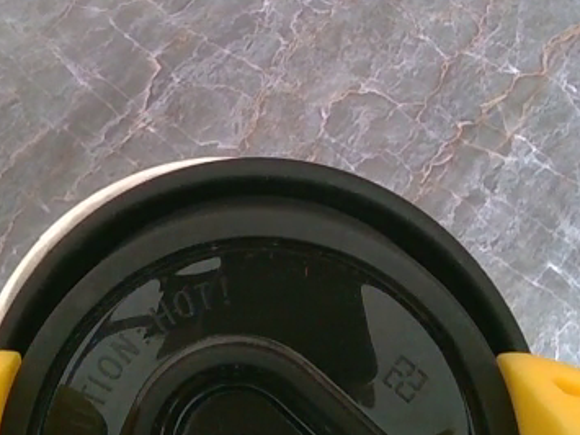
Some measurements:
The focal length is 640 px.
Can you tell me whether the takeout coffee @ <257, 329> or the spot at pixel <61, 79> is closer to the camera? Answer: The takeout coffee @ <257, 329>.
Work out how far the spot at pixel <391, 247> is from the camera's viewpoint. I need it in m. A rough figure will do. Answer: Around 0.09m.
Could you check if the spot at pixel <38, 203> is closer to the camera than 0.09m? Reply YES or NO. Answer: NO.
